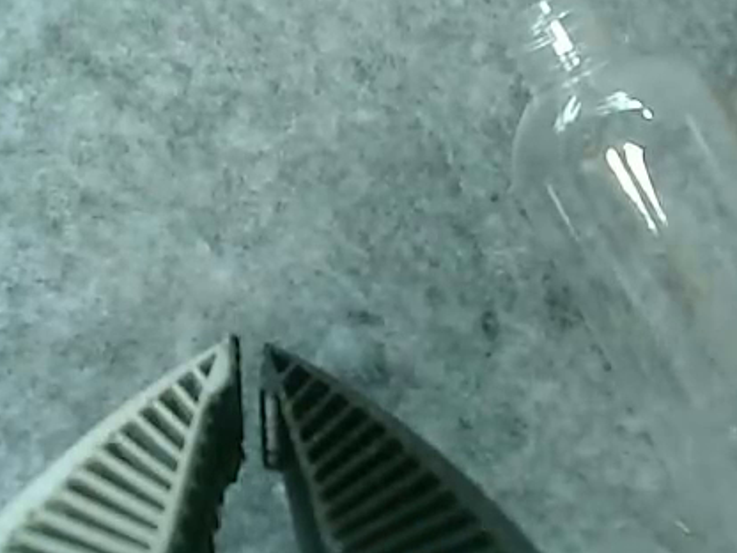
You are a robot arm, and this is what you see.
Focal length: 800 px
Question: Which is farther out, the spot at pixel 344,23 or the spot at pixel 91,325?
Answer: spot at pixel 344,23

Question: How do the spot at pixel 100,383 and the spot at pixel 656,461 compare, which is closer to the camera?
Answer: spot at pixel 100,383

Question: Find the depth of the spot at pixel 635,77. [mm]
Answer: 173

Question: What's the 3D distance the spot at pixel 635,77 to the spot at pixel 100,383 (mm)?
Answer: 124

Question: Give the depth of the spot at pixel 571,117 relative to the camera. [mm]
Answer: 167

Question: Find the distance between the spot at pixel 725,429 and the camera. [mm]
Answer: 167

